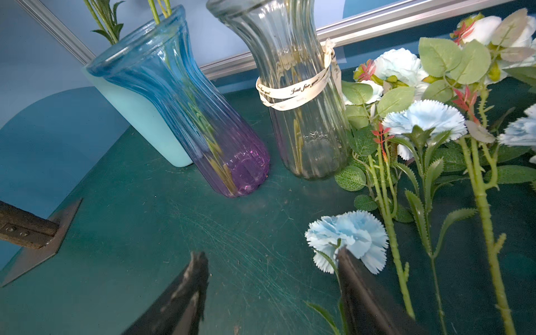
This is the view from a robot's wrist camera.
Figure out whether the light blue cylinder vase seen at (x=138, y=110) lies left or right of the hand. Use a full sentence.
Relative to my fingers, the light blue cylinder vase seen at (x=138, y=110) is on my left.
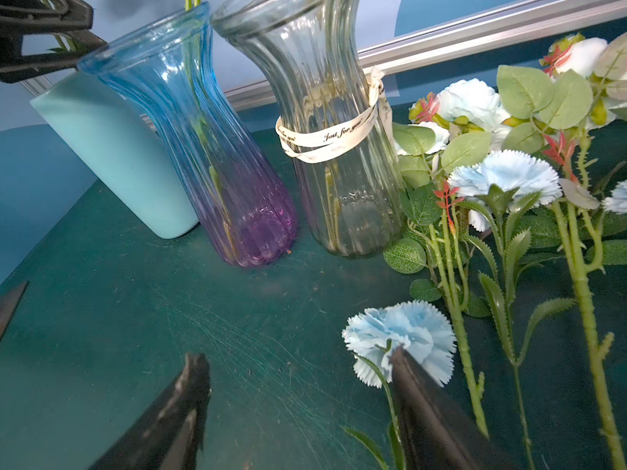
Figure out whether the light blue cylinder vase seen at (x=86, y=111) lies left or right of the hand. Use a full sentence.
Relative to my fingers, the light blue cylinder vase seen at (x=86, y=111) is on my left.
